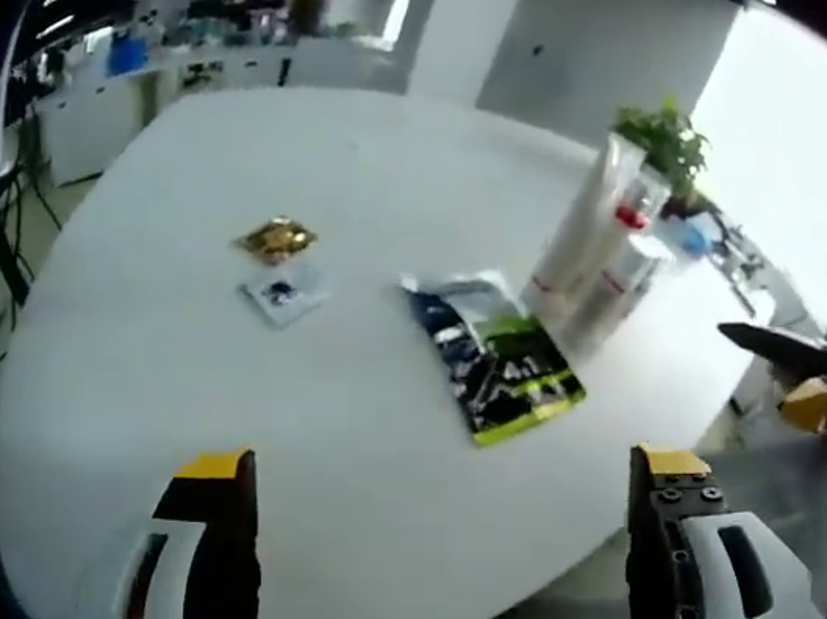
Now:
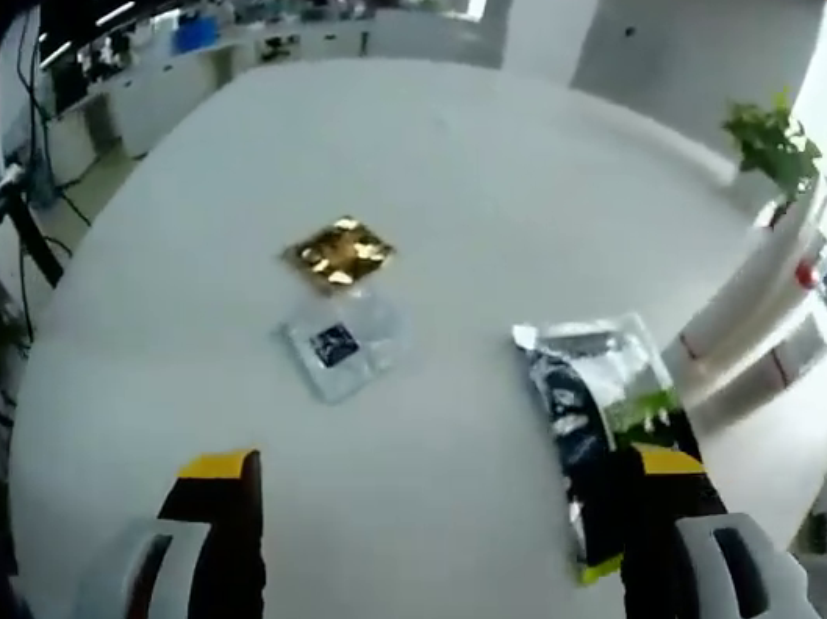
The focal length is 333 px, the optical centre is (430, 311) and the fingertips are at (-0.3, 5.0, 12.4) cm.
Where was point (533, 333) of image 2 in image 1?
[415, 280]
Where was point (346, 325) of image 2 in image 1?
[288, 281]
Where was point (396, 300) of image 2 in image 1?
[321, 265]
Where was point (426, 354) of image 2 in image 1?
[343, 295]
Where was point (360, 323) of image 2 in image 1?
[297, 280]
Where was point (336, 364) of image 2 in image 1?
[283, 303]
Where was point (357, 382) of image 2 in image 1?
[297, 313]
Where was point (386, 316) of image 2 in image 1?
[315, 275]
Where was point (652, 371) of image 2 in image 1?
[513, 304]
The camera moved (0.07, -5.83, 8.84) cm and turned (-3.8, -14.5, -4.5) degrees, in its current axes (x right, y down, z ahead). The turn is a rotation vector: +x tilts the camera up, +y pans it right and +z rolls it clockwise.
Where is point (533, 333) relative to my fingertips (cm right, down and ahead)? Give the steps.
Same point in image 1: (415, 280)
Lens distortion: small
Without the rotation = (415, 280) rotated by (3.8, 14.5, 4.5) degrees = (504, 259)
Parallax in y = 259 - 333 = -74 px
Pixels from centre = 259 - 311 = -52 px
Depth = (focal length × move down - pixels from centre × move ahead) / parallax = (333 × (-5.83) - (-52) × 8.84) / (-74) = (-1941.39 - (-459.68)) / (-74) = -1481.71 / (-74) = 20.0 cm
Right of the camera ≈ 6.4 cm
Down from the camera ≈ 1.4 cm
From the fingertips = (right, down, depth) - fingertips = (6.4, 1.4, 20.0) - (-0.3, 5.0, 12.4) = (6.7, -3.6, 7.6) cm
Would the fingertips close on that exact spot? no
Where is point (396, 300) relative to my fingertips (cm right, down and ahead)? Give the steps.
Same point in image 1: (321, 265)
Lens distortion: small
Without the rotation = (321, 265) rotated by (3.8, 14.5, 4.5) degrees = (413, 240)
Parallax in y = 240 - 300 = -60 px
Pixels from centre = 240 - 311 = -71 px
Depth = (focal length × move down - pixels from centre × move ahead) / parallax = (333 × (-5.83) - (-71) × 8.84) / (-60) = (-1941.39 - (-627.64)) / (-60) = -1313.75 / (-60) = 21.9 cm
Right of the camera = (x - centre x) × depth / focal length = (396 - 430) × 21.9 / 333 = -2.2 cm
Down from the camera = (y - centre y) × depth / focal length = (300 - 311) × 21.9 / 333 = -0.7 cm
From the fingertips = (right, down, depth) - fingertips = (-2.2, -0.7, 21.9) - (-0.3, 5.0, 12.4) = (-1.9, -5.7, 9.5) cm
Would the fingertips close on that exact spot? no
